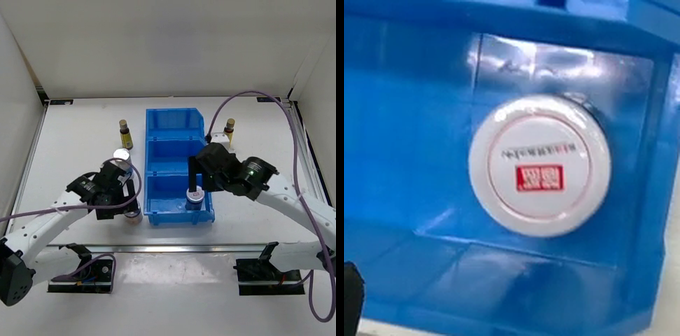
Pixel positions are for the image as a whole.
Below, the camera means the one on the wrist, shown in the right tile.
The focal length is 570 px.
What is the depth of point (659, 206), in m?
0.285
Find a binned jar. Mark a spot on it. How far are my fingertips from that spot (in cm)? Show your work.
Where the fingertips would meet: pixel (528, 280), depth ≈ 14.9 cm
Binned jar: pixel (540, 165), depth ≈ 24.1 cm
Ahead = object depth − fingertip depth = 24.1 − 14.9 = 9.2 cm
Right of the fingertips ≈ 0.1 cm
Down from the fingertips ≈ -3.8 cm
Total distance = √(ahead² + right² + down²) = √(9.2² + 0.1² + (-3.8)²) = 10.0 cm
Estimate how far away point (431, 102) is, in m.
0.342
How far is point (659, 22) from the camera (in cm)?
22.9
